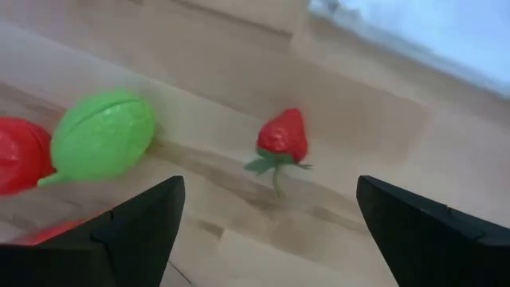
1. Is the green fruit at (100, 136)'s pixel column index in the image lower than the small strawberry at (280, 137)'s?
Yes.
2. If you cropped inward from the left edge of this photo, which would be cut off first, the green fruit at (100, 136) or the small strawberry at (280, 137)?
The green fruit.
